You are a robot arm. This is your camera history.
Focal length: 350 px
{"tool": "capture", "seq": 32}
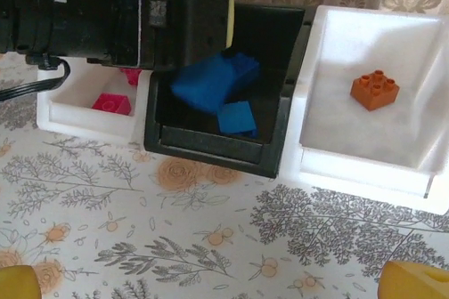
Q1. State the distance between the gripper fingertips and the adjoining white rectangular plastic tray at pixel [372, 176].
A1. 20.4 centimetres.

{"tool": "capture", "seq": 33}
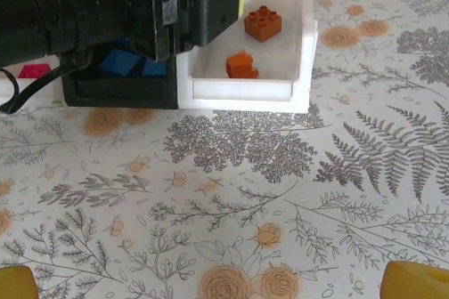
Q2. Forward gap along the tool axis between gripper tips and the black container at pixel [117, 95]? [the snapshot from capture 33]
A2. 26.7 centimetres.

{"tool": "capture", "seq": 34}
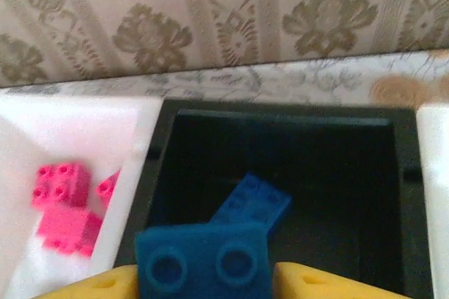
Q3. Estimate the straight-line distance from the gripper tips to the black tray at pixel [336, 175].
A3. 12.6 centimetres.

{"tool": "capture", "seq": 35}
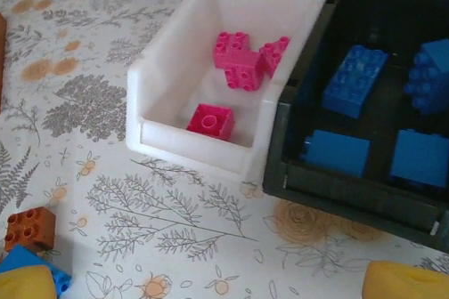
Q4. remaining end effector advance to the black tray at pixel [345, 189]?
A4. 11.7 centimetres.

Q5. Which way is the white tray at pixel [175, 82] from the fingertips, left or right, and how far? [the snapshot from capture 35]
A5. Left: 2.6 centimetres.

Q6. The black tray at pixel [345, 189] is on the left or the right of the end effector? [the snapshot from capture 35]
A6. Right.

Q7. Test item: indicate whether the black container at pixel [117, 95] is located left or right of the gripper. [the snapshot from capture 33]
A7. Left.

